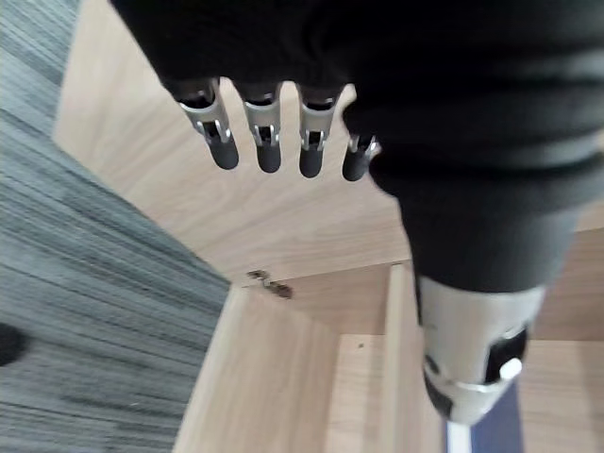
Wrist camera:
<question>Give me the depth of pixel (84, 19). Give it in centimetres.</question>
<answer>25.4 centimeters</answer>
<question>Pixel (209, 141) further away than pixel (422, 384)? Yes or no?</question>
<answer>No</answer>
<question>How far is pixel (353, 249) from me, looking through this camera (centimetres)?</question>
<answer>36.7 centimeters</answer>
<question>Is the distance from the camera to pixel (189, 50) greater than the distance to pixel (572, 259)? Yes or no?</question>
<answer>No</answer>
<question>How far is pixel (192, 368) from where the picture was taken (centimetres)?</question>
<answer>58.0 centimeters</answer>
